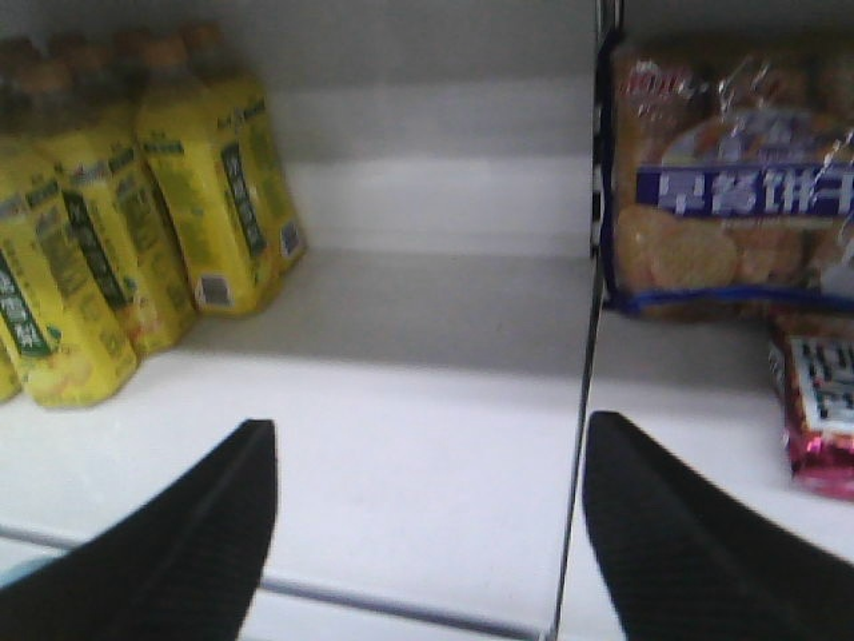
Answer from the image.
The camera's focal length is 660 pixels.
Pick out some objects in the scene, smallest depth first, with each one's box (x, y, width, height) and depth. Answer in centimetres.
- biscuit package: [769, 312, 85, 187]; 33.5 cm
- biscuit package: [602, 36, 252, 280]; 39.4 cm
- yellow bottle: [0, 142, 136, 265]; 42.0 cm
- yellow bottle: [23, 61, 172, 294]; 45.1 cm
- yellow bottle: [136, 37, 143, 278]; 49.9 cm
- yellow bottle: [181, 21, 125, 251]; 50.6 cm

